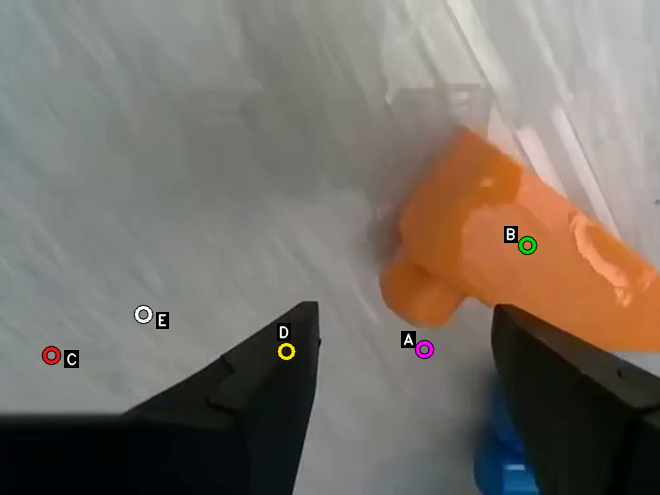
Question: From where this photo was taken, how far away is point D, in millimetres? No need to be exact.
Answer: 76 millimetres

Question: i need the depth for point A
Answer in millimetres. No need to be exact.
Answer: 178 millimetres

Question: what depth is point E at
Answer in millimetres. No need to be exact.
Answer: 169 millimetres

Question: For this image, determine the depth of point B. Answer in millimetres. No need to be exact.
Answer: 123 millimetres

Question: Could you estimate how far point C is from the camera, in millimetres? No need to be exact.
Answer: 176 millimetres

